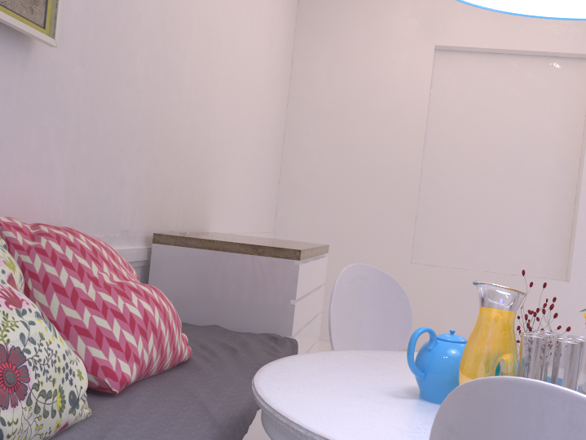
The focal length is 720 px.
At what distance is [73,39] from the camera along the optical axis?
2.35m

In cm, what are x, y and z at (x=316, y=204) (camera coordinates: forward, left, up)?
(604, -20, 12)

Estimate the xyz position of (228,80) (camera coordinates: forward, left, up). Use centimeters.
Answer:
(422, 38, 81)

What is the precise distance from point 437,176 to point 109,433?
4864 mm

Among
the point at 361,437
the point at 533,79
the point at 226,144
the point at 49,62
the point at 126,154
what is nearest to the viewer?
the point at 361,437

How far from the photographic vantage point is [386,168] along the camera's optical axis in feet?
19.5

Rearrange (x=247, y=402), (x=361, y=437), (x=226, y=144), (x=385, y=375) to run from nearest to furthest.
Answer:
(x=361, y=437) → (x=385, y=375) → (x=247, y=402) → (x=226, y=144)

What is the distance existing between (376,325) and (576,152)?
4.00 metres

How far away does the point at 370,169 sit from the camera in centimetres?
597

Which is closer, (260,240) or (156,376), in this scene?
(156,376)

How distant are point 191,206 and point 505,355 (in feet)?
8.66

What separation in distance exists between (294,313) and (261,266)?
24cm

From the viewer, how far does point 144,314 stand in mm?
1911

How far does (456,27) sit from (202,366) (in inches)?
176

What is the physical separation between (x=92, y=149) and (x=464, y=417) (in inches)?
79.9

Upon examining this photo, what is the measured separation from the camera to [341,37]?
602 centimetres

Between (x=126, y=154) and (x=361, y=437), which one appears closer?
(x=361, y=437)

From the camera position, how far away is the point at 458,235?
19.6 ft

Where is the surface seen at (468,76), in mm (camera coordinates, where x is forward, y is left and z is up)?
(5989, -1435, 1177)

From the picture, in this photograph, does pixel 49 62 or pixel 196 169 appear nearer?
pixel 49 62

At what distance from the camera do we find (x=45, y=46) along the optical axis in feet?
7.13

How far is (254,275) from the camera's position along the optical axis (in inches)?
120

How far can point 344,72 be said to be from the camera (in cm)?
602
